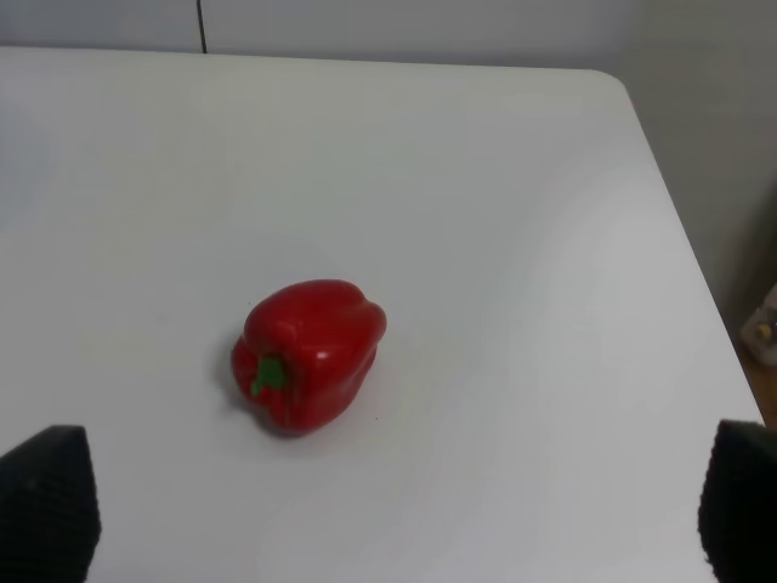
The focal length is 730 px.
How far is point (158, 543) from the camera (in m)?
0.37
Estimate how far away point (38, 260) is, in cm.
48.1
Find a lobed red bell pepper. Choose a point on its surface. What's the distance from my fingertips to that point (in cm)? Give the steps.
Where the fingertips would meet: at (414, 484), depth ≈ 12.0 cm
Lobed red bell pepper: at (310, 354), depth ≈ 37.2 cm
Ahead = object depth - fingertip depth = 37.2 - 12.0 = 25.2 cm
Right of the fingertips ≈ -4.3 cm
Down from the fingertips ≈ -0.1 cm
Total distance = sqrt(ahead^2 + right^2 + down^2) = sqrt(25.2^2 + (-4.3)^2 + (-0.1)^2) = 25.6 cm
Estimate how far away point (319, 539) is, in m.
0.37
